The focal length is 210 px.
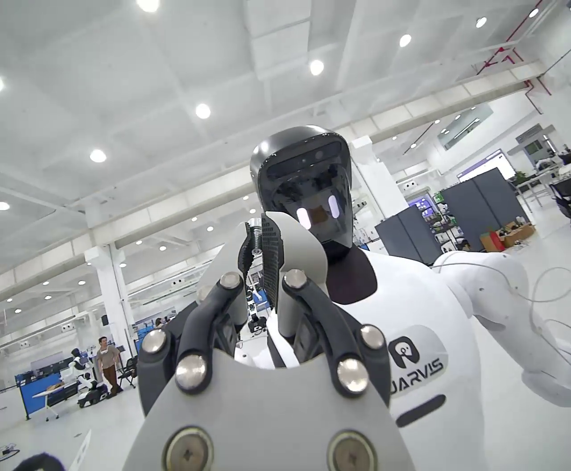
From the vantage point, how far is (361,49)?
11.967ft

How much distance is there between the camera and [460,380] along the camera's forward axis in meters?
0.23

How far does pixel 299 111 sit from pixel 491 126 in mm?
5369

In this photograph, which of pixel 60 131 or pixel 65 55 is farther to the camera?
pixel 60 131

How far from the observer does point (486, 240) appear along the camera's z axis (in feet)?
11.02

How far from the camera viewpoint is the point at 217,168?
17.170 ft

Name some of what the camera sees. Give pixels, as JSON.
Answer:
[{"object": "silver threaded bolt", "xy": [255, 239]}]

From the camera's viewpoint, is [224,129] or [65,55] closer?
[65,55]

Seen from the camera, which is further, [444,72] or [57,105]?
[444,72]

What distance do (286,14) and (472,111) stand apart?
6160mm

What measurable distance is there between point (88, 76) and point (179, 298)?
5.54 m

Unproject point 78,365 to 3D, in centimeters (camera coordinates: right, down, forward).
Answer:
(-432.6, 305.4, 456.4)

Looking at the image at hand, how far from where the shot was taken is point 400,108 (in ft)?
17.39

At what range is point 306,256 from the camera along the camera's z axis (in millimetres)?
99

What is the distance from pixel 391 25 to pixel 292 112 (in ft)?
7.37

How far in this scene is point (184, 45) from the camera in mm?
2871

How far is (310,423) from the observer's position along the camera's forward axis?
4.8 centimetres

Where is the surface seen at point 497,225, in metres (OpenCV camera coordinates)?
(3.740, -0.069, 3.204)
